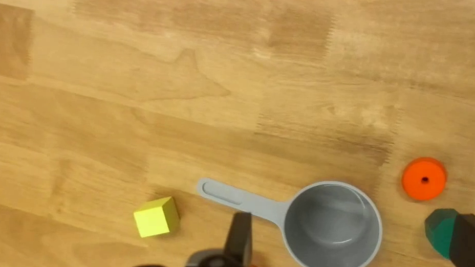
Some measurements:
After turning the printed photo 360 degrees, which side of the green block seen at 439,222 is the yellow cube seen at 155,216 on, right or left? left
If this photo were flipped vertically, top to bottom, would the green block seen at 439,222 be on the right or left side of the yellow cube seen at 155,216? right
